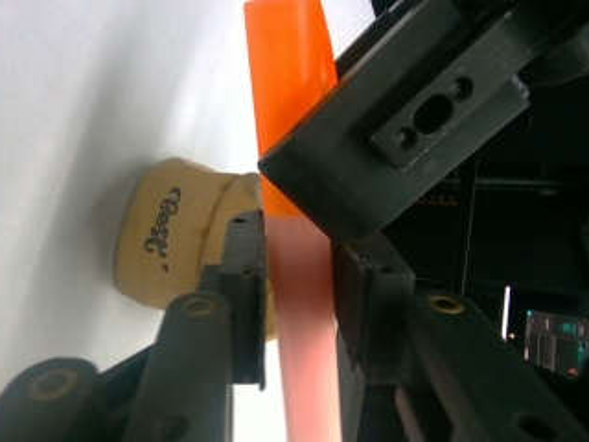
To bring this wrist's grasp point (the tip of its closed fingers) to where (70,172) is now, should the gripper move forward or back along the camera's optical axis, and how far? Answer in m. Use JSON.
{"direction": "forward", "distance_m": 0.056}

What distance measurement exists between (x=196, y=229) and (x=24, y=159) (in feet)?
0.241

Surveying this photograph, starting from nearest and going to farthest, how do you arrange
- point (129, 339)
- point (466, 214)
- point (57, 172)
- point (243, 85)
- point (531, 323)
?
1. point (57, 172)
2. point (129, 339)
3. point (243, 85)
4. point (466, 214)
5. point (531, 323)

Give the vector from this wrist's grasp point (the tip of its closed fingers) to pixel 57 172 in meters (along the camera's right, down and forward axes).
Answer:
(-0.101, -0.027, 0.051)

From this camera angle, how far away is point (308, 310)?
0.292 ft

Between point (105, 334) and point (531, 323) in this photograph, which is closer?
point (105, 334)

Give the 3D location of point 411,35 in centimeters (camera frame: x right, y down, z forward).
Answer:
(1.8, -2.8, 6.2)

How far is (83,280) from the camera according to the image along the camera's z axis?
0.587 ft

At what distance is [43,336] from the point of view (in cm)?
16.3

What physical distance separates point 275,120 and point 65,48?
142 millimetres

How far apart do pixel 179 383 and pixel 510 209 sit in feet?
6.728

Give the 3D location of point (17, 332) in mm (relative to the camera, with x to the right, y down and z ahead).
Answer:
(-113, 45, 153)

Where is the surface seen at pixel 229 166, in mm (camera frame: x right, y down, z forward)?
(-46, -38, 277)

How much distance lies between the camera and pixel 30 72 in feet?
0.491

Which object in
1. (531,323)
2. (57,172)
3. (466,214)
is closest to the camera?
(57,172)

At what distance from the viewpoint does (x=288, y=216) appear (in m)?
0.078

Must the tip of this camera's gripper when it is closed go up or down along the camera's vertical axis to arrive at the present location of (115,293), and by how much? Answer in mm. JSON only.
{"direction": "down", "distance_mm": 31}

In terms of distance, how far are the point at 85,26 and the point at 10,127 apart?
0.194 ft

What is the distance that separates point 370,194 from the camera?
0.062m

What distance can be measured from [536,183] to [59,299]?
6.665 ft

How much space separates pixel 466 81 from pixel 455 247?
1.162 m

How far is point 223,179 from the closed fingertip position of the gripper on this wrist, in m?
0.079

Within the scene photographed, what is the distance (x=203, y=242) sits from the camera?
0.548ft

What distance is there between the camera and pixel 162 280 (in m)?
0.175

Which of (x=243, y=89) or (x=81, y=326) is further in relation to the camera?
(x=243, y=89)

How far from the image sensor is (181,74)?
0.747 ft

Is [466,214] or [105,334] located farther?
[466,214]
